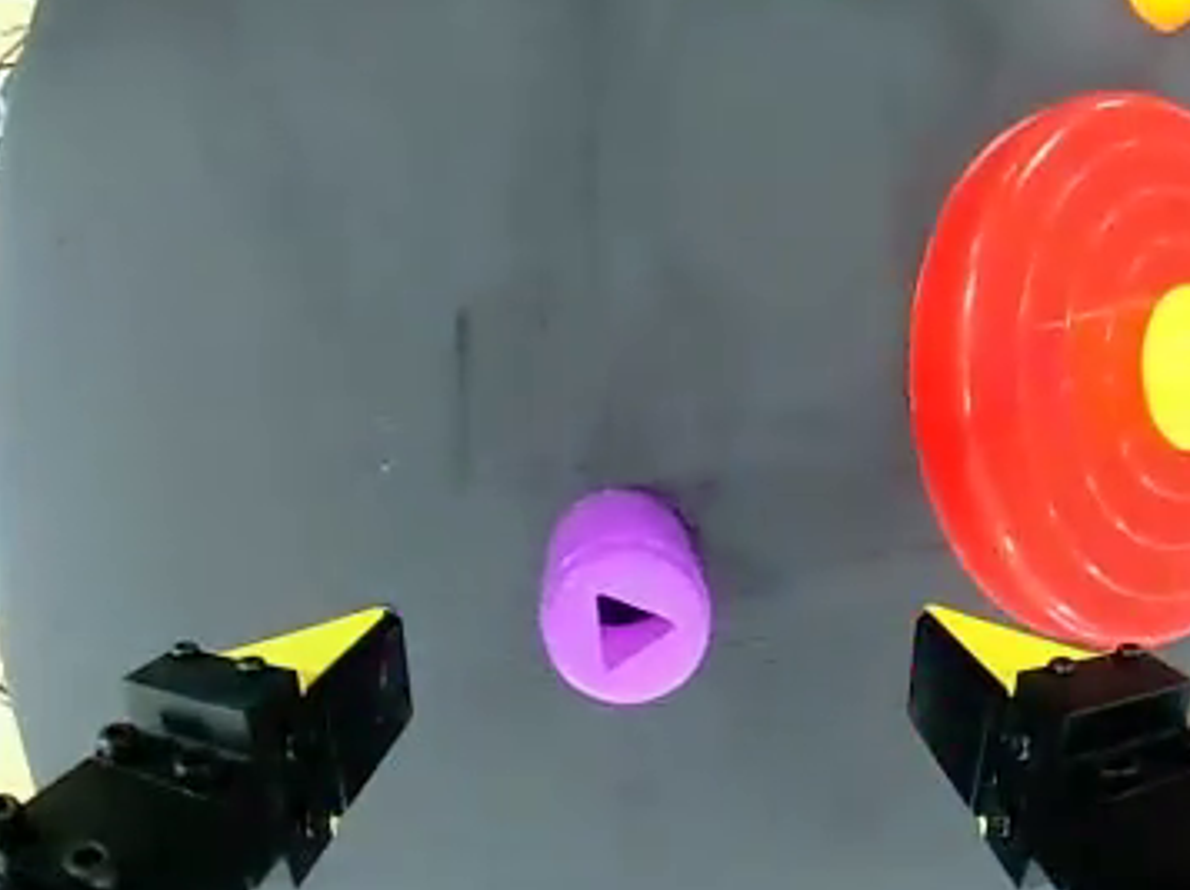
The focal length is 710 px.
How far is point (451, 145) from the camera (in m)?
0.169
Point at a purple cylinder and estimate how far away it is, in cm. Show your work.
Position in the image: (625, 595)
Endpoints: (541, 598), (711, 598)
Span in the image = 711 − 541 = 170 px
Actual span ≈ 2.9 cm
Depth = focal length × actual span / span in the image = 710 × 2.9 / 170 = 12.1 cm
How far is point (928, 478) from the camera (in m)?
0.174
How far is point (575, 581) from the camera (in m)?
0.114
